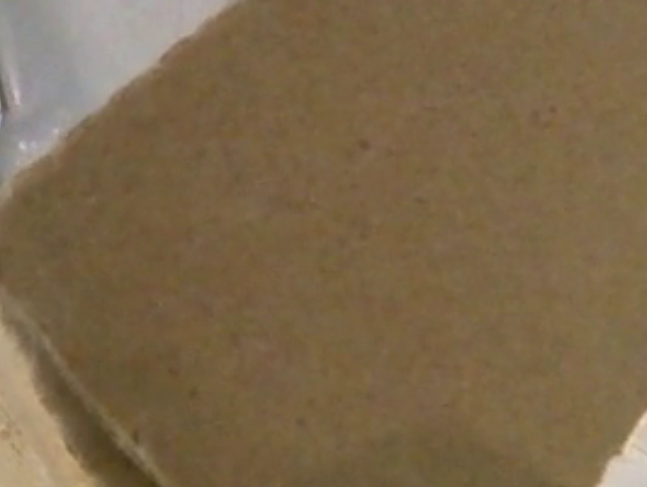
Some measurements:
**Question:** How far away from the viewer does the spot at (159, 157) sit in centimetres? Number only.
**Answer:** 6.9

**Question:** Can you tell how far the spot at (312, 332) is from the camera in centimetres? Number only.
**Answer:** 7.0

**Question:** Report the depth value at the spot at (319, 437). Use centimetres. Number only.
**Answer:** 6.8

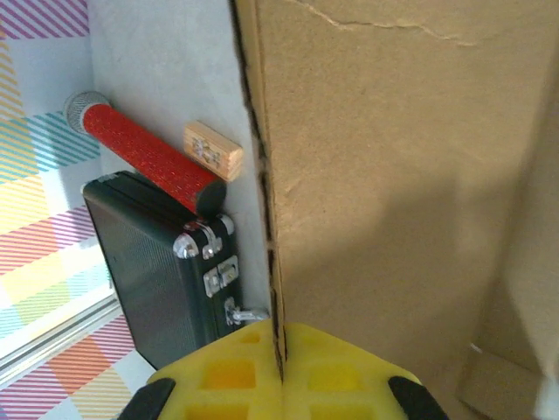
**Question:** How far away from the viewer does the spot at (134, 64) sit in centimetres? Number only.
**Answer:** 34.0

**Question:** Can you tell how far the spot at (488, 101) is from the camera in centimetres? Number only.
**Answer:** 14.5

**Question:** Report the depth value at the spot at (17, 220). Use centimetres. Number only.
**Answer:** 47.2

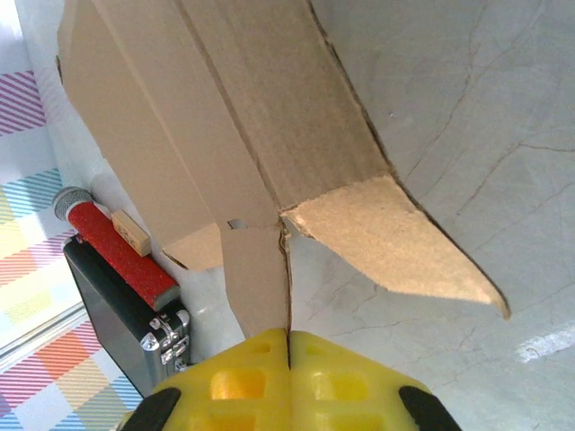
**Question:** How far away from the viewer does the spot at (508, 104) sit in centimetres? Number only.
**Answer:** 12.2

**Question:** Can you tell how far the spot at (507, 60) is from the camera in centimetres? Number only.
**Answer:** 11.7

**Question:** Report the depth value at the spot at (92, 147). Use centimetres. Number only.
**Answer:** 41.2

